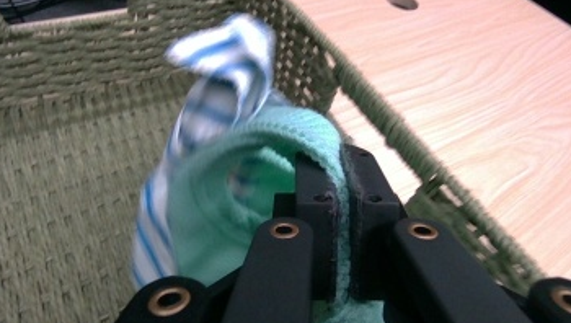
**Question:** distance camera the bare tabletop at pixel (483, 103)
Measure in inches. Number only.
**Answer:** 15.4

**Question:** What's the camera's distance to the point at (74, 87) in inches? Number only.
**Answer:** 11.9

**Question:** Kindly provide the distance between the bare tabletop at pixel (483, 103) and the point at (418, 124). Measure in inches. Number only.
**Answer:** 4.0

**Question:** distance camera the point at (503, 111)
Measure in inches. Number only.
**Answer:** 15.3

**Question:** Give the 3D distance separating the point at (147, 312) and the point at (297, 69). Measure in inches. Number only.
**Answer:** 8.6

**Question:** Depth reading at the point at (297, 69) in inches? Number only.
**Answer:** 9.9

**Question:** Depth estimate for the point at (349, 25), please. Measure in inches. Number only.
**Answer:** 17.5

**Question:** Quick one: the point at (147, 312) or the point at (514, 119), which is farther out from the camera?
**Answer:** point at (514, 119)

